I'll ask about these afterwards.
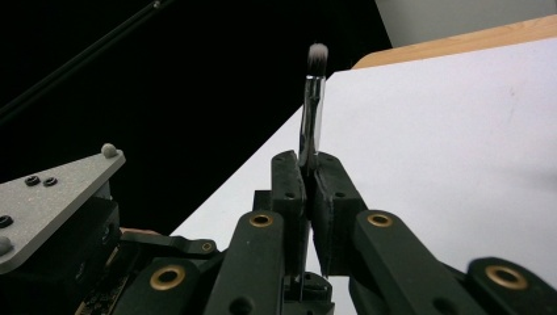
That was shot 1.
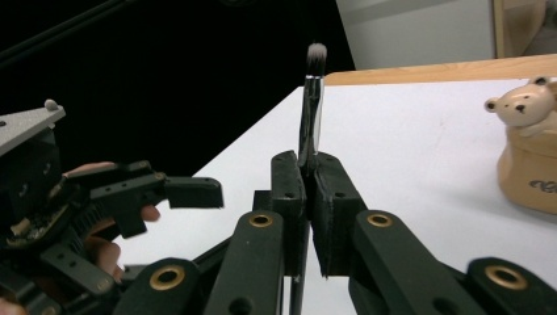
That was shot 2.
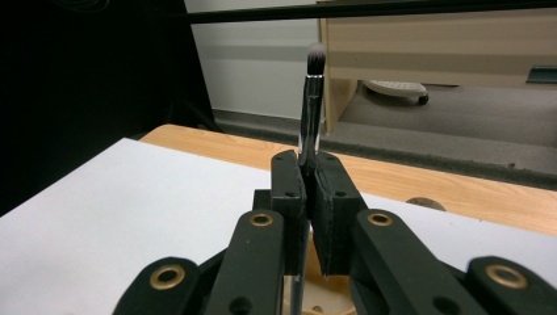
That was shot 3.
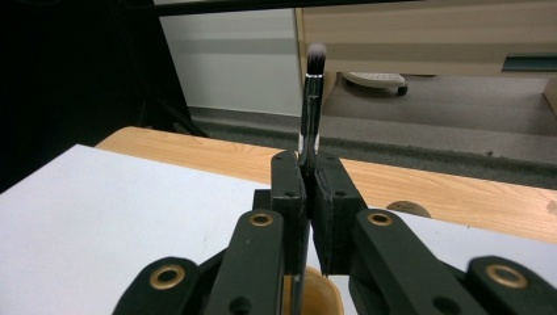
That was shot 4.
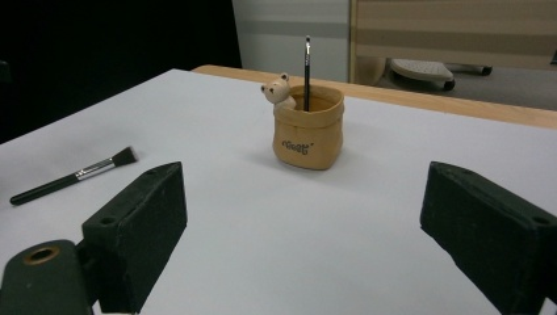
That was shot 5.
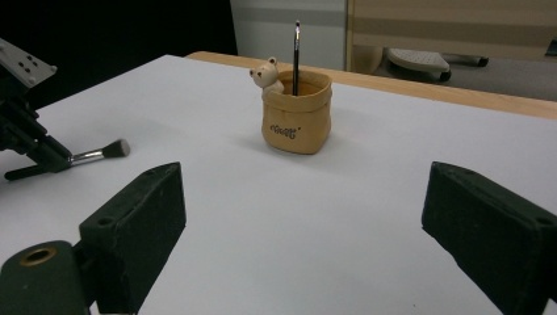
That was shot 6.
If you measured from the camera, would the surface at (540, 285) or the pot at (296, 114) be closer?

The surface at (540, 285).

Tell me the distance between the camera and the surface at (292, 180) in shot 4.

8.9cm.

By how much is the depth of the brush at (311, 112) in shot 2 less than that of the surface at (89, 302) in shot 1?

2.9cm.

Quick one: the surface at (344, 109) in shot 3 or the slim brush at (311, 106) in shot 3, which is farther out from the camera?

The surface at (344, 109) in shot 3.

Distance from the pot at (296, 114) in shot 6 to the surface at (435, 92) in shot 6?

29.0cm.

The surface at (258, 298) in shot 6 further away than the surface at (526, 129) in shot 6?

No.

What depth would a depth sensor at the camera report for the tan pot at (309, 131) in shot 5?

29.8cm.

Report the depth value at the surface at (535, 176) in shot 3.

118.0cm.

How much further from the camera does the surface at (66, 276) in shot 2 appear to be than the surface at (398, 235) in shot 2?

7.6cm.

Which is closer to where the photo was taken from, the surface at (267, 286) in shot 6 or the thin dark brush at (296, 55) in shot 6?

The surface at (267, 286) in shot 6.

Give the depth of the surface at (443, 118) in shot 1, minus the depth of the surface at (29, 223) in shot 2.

16.2cm.

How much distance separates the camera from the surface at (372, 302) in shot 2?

6.5cm.

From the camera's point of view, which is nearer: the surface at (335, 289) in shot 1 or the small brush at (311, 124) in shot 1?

The small brush at (311, 124) in shot 1.

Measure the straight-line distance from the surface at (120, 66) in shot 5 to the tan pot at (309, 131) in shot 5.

135.7cm.

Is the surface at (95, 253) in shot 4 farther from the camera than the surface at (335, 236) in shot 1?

Yes.

